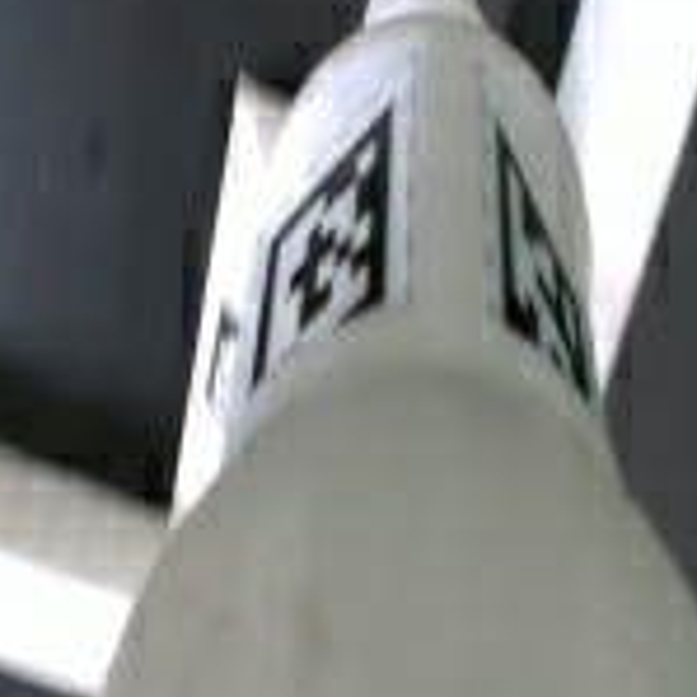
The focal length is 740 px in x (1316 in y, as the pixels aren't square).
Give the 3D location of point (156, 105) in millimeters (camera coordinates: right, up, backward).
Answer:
(-52, 37, -203)

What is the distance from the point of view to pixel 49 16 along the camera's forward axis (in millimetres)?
195

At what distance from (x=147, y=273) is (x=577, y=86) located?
0.124m

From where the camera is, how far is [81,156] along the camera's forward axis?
0.672ft

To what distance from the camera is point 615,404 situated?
23.9cm

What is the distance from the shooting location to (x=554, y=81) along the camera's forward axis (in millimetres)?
211

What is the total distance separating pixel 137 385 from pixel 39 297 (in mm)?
31

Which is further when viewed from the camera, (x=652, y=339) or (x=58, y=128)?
(x=652, y=339)

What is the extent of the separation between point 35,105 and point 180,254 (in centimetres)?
4.4

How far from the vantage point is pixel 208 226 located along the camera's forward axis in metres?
0.213

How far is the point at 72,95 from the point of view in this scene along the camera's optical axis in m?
0.201

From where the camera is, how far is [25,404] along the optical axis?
22.1 centimetres

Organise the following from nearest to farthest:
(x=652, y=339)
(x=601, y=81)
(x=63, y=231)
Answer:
1. (x=601, y=81)
2. (x=63, y=231)
3. (x=652, y=339)

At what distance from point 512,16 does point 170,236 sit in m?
0.102

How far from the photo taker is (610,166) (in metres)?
0.186

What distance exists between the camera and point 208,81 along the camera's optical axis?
20.3 centimetres

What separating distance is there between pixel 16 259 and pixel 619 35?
0.165 meters

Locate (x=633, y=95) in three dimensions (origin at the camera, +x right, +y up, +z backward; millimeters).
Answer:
(69, 34, -183)

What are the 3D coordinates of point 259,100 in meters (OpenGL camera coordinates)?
(-0.024, 0.037, -0.200)

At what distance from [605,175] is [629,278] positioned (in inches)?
0.71

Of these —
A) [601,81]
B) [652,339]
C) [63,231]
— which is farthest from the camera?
[652,339]

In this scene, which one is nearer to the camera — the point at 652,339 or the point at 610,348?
the point at 610,348

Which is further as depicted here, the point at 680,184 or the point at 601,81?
the point at 680,184
